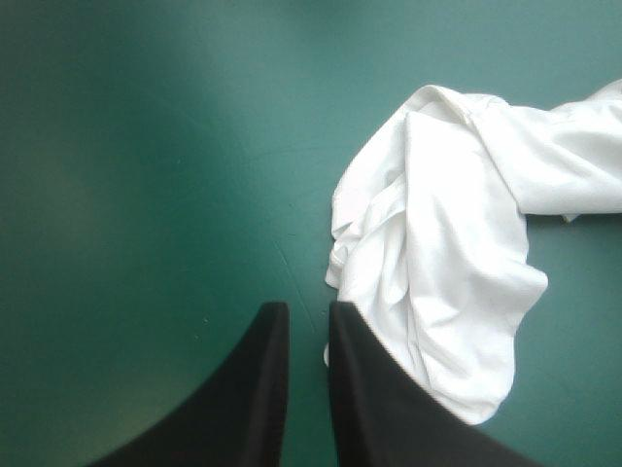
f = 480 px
Seen from the camera, point [150, 363] lies at a depth of 35.7 centimeters.
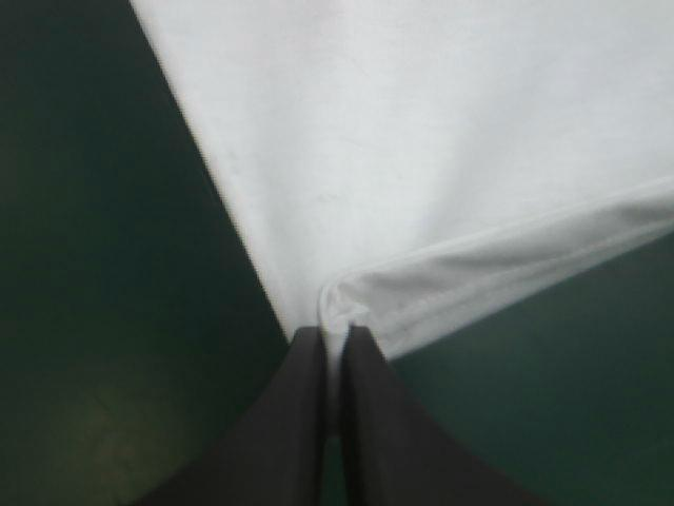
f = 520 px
Seen from the camera, point [510, 487] lies at a depth of 6.2 centimeters.
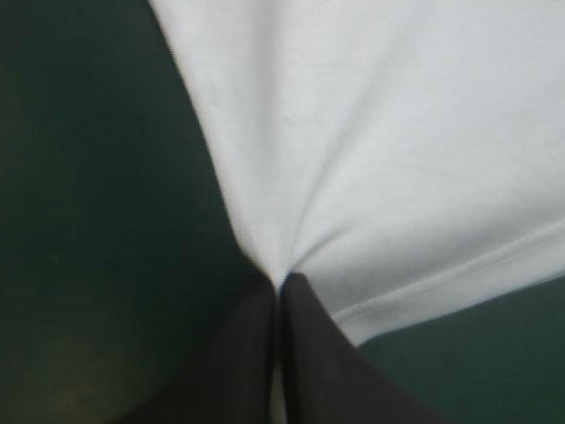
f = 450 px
Seen from the camera, the T-shirt at pixel [398, 129] lies at a depth of 20.5 centimeters.
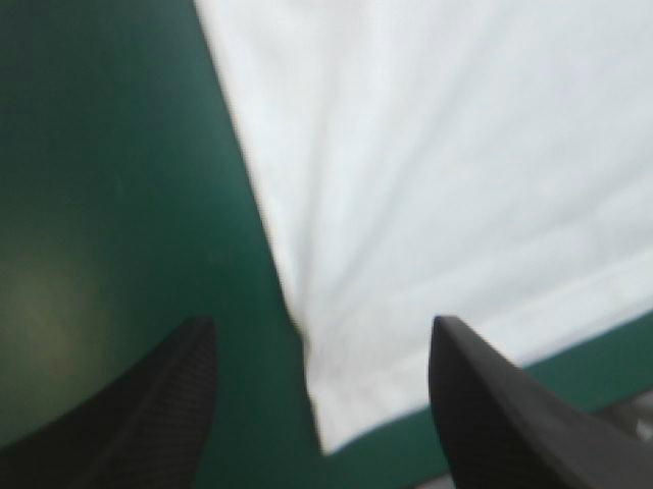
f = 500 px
Seen from the camera, the T-shirt at pixel [439, 173] lies at a depth of 23.0 centimeters.
